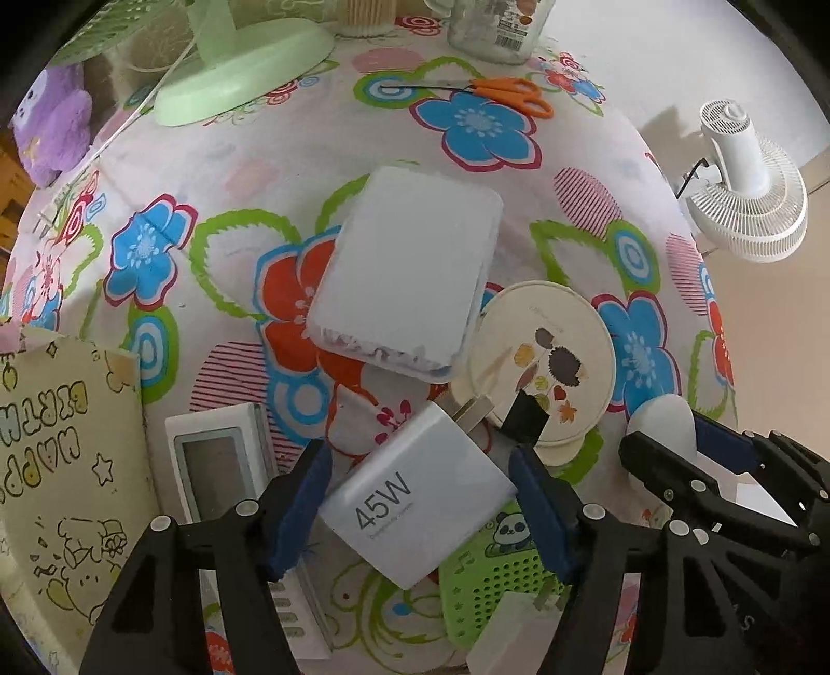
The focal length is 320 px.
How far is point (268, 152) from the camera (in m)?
0.142
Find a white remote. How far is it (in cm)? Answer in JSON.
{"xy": [218, 467], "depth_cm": 10.1}
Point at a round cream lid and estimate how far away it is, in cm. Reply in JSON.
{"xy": [545, 363], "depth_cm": 13.0}
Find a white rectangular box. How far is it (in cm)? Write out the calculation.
Location: (409, 270)
Edge pixels: (334, 246), (482, 293)
Size in pixels = sqrt((482 - 334)^2 + (293 - 246)^2) = 155 px
Real size: about 5.6 cm
Distance from the camera = focal length * real size / size in pixels = 320 * 5.6 / 155 = 11.6 cm
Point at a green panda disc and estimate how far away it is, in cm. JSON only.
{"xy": [497, 577], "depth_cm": 11.6}
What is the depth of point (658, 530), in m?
0.063
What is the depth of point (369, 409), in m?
0.128
